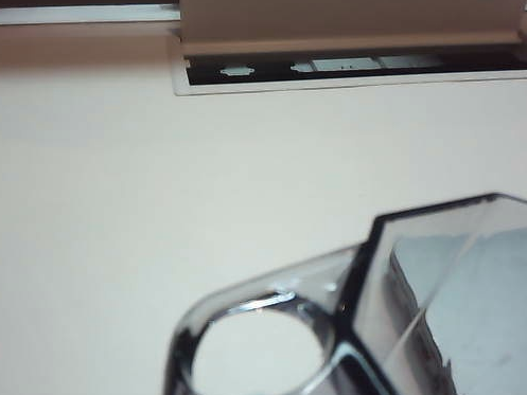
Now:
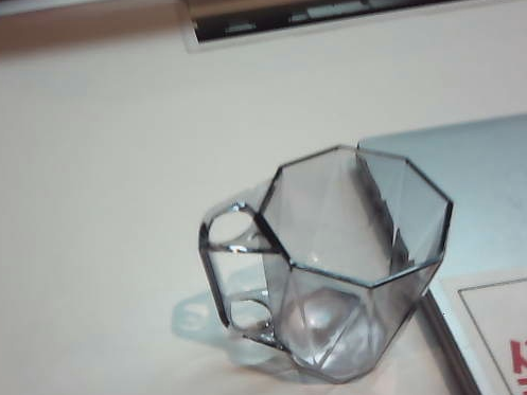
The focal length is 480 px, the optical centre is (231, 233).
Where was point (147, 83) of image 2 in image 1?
[123, 125]
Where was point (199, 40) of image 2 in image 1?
[191, 83]
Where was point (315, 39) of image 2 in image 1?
[322, 96]
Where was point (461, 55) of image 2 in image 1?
[487, 134]
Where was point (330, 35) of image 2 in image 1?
[339, 93]
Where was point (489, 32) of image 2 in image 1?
[516, 110]
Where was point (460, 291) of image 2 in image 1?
out of view
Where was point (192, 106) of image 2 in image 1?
[174, 160]
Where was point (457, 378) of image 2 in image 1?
out of view
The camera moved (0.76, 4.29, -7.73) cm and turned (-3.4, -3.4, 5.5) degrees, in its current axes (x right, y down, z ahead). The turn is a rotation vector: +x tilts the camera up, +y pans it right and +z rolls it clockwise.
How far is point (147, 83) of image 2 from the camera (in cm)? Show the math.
Match in image 1: (123, 125)
Lens distortion: small
Corrected for the turn = (123, 125) rotated by (3.4, 3.4, -5.5) degrees = (140, 106)
Disparity in y = 106 - 83 = 23 px
Pixels from centre = 106 - 233 = -127 px
Depth = (focal length · move down - pixels from centre · move ahead) / disparity = (480 · 4.29 - (-127) · (-7.73)) / 23 = (2059.2 - 981.71) / 23 = 1077.49 / 23 = 46.8 cm
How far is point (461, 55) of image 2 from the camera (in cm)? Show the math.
Match in image 1: (487, 134)
Lens distortion: small
Corrected for the turn = (487, 134) rotated by (3.4, 3.4, -5.5) degrees = (517, 73)
Disparity in x = 517 - 461 = 56 px
Pixels from centre = 517 - 231 = 286 px
Depth = (focal length · move right - pixels from centre · move ahead) / disparity = (480 · 0.76 - 286 · (-7.73)) / 56 = (364.8 - (-2210.78)) / 56 = 2575.58 / 56 = 46.0 cm
